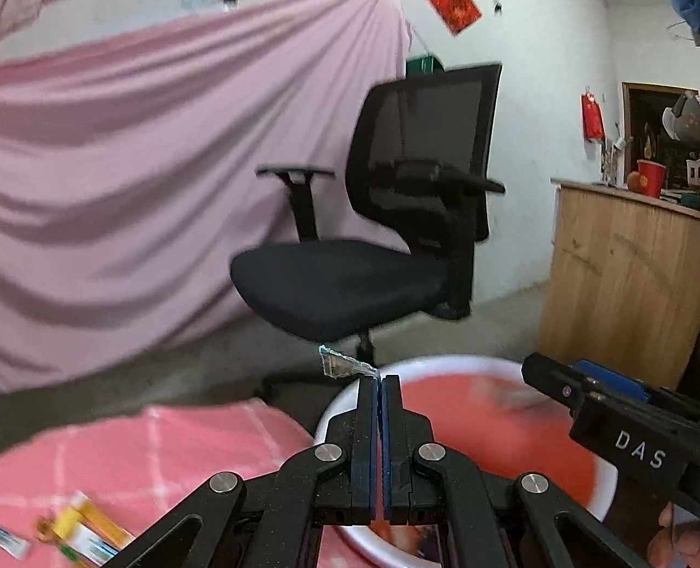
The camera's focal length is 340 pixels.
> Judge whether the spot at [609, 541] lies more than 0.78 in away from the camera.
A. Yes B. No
A
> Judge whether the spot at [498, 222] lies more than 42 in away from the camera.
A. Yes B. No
A
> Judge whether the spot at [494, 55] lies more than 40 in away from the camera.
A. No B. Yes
B
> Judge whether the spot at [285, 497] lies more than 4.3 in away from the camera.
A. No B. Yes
A
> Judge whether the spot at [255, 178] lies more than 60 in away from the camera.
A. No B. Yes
A
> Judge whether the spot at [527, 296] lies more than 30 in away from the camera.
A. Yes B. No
A
